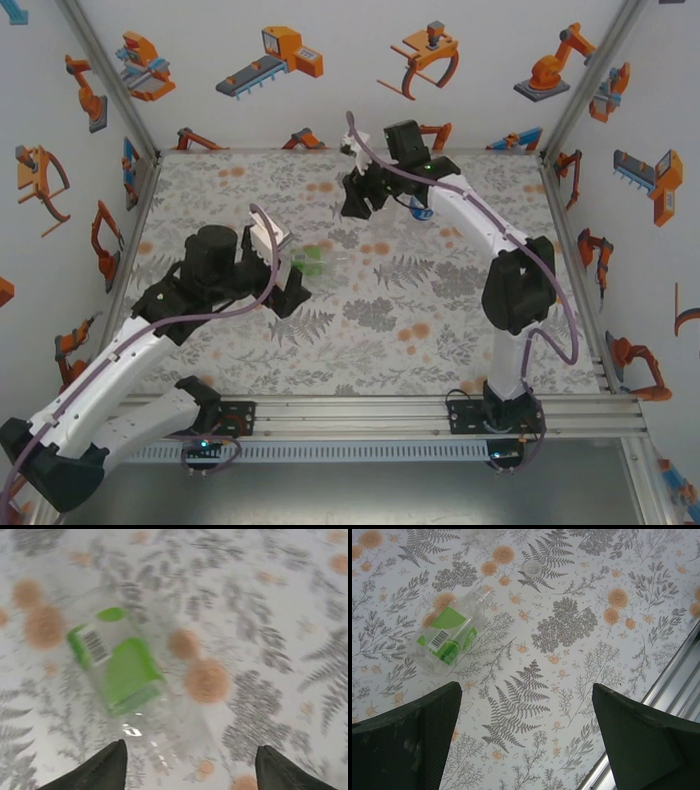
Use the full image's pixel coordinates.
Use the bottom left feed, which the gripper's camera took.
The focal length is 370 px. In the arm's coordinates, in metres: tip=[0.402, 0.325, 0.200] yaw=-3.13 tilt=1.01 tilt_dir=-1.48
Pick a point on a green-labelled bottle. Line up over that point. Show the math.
Green-labelled bottle: at (124, 674)
Where the gripper would land: (219, 755)
Offset right in the image ≈ -0.072 m
Offset up in the image ≈ 0.063 m
Image right, in the arm's axes = (cos(yaw), sin(yaw)) = (cos(-3.13), sin(-3.13)) = (-1.000, -0.012)
Image up, in the arm's axes = (-sin(yaw), cos(yaw)) = (0.012, -1.000)
Move = offset right × image right + offset up × image up = -0.072 × (-1.000, -0.012) + 0.063 × (0.012, -1.000) = (0.073, -0.062) m
Goal = tip + move = (0.402, 0.325) + (0.073, -0.062) = (0.475, 0.263) m
Distance to move = √(0.073² + (-0.062)²) = 0.096 m
Lined up to begin with (within 0.02 m)? 0.096 ≥ 0.02, so no
